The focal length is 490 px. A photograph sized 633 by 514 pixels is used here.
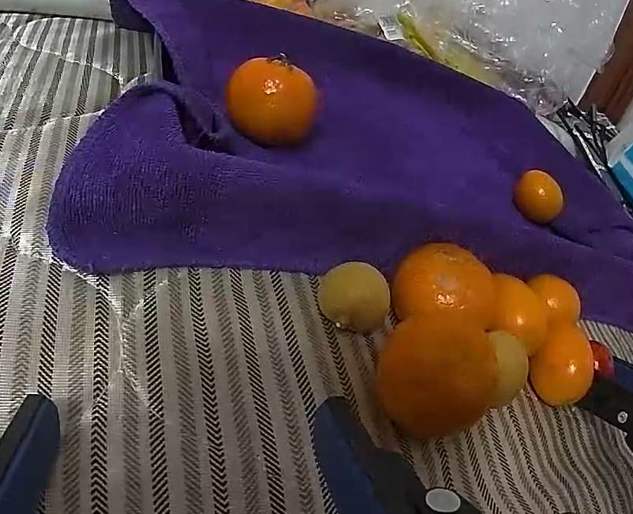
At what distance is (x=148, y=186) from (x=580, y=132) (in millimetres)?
489

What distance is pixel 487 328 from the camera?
0.180m

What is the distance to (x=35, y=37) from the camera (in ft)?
0.792

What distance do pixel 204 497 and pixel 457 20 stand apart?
44.6cm

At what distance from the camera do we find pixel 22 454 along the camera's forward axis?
76 millimetres

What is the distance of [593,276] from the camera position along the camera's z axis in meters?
0.246

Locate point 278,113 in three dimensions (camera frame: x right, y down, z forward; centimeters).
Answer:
(-1.5, -6.4, 21.2)

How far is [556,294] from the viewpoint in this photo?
21.2cm

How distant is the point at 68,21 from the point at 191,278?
233 mm

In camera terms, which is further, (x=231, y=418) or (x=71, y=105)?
(x=71, y=105)

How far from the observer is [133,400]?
0.122 meters

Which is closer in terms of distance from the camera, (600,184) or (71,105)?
(71,105)

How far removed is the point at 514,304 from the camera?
18.8 centimetres

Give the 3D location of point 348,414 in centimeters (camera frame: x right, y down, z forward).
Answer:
(0.8, 3.5, 10.6)

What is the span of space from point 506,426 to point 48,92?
10.09 inches

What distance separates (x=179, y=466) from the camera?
0.115m

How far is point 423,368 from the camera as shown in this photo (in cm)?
14.0

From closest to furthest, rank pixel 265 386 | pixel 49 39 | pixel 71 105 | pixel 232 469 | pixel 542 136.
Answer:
pixel 232 469, pixel 265 386, pixel 71 105, pixel 49 39, pixel 542 136

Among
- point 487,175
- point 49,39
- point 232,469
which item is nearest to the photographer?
point 232,469

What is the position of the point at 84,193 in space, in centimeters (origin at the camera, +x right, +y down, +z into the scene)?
(-7.0, -2.1, 13.6)

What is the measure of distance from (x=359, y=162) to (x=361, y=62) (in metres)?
0.125

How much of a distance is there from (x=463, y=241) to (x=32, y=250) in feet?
0.539
